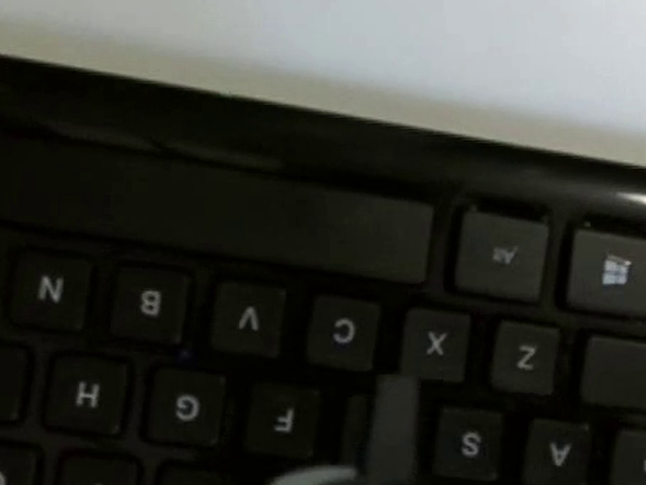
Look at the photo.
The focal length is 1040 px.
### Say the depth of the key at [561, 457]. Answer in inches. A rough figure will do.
8 inches

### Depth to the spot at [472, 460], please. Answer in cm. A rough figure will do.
21 centimeters

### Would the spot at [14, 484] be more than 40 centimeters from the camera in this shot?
No

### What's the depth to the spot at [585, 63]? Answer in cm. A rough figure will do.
23 centimeters

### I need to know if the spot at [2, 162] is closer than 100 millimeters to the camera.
No

